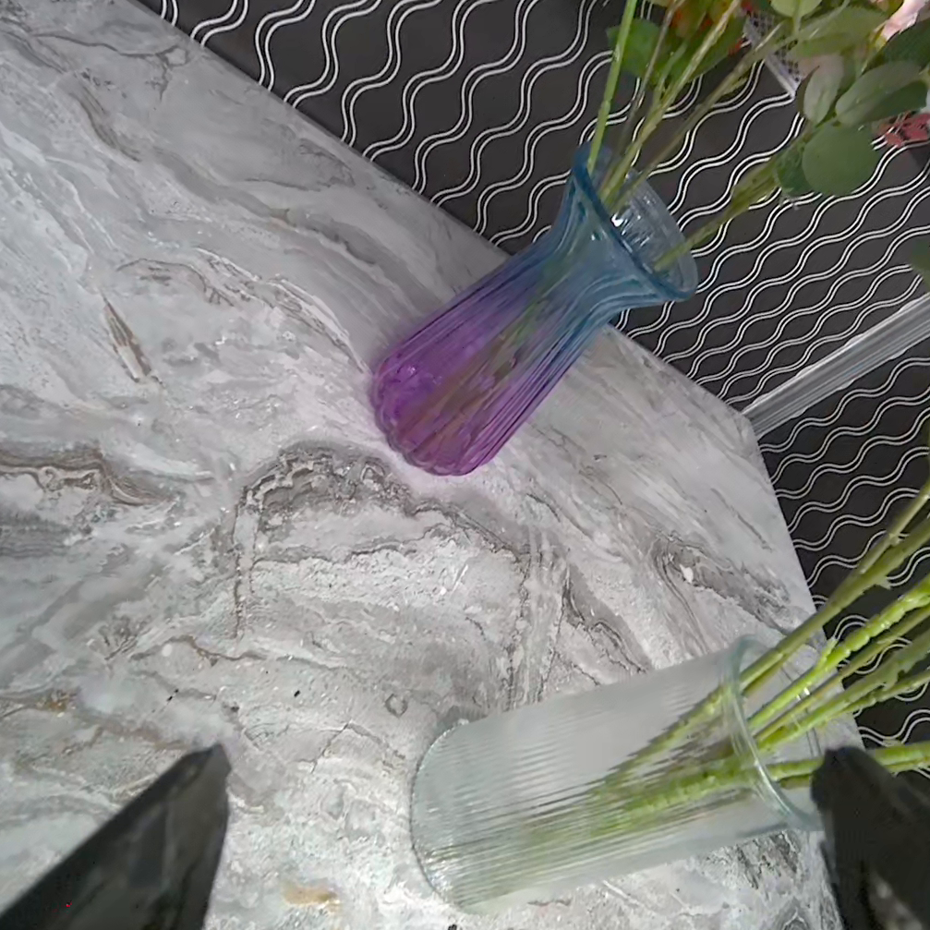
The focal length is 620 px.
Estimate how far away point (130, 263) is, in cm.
36.8
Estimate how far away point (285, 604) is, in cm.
33.8
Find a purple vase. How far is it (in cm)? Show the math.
Location: (465, 379)
Opposite edges: (408, 460), (658, 199)
Size in pixels = sqrt((658 - 408)^2 + (460 - 199)^2) = 361 px
Actual size ≈ 22.7 cm
Distance from the camera = focal length * actual size / size in pixels = 620 * 22.7 / 361 = 39.0 cm
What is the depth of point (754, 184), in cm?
35.4
